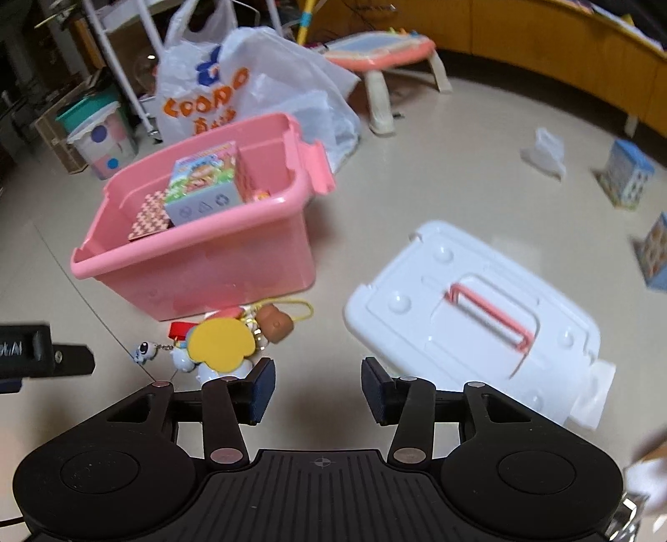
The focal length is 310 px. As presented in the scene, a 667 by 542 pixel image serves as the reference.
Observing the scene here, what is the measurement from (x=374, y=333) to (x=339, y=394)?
72 mm

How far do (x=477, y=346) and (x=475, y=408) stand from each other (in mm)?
244

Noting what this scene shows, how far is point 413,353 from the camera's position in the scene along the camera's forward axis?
29.4 cm

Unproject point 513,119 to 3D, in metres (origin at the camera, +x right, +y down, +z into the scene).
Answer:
(0.453, -0.397, 0.535)

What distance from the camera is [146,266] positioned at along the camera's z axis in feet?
0.922

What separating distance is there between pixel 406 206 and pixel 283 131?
7.97 inches

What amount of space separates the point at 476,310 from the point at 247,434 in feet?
0.905

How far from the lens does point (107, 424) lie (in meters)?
0.059

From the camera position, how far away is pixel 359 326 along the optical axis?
32.4 centimetres

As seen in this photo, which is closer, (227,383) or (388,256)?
(227,383)

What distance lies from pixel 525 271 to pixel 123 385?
1.760ft

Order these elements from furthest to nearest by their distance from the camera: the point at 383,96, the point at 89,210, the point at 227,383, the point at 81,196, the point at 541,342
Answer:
the point at 81,196, the point at 89,210, the point at 383,96, the point at 541,342, the point at 227,383

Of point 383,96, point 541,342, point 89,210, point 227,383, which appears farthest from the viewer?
point 89,210

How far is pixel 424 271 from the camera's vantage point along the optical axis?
13.49 inches

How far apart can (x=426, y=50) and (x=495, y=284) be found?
1.808 feet

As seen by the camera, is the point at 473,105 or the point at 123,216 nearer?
the point at 123,216

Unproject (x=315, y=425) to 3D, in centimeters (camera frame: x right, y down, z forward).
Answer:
(-0.3, 13.3, 29.0)

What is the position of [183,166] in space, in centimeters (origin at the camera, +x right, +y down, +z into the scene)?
(-16.1, -14.9, 32.6)

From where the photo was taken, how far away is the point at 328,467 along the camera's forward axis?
54 millimetres

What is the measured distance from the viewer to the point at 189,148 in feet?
1.153

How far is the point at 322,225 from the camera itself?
43.5 cm

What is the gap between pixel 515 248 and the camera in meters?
0.356

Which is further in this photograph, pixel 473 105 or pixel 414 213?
pixel 473 105
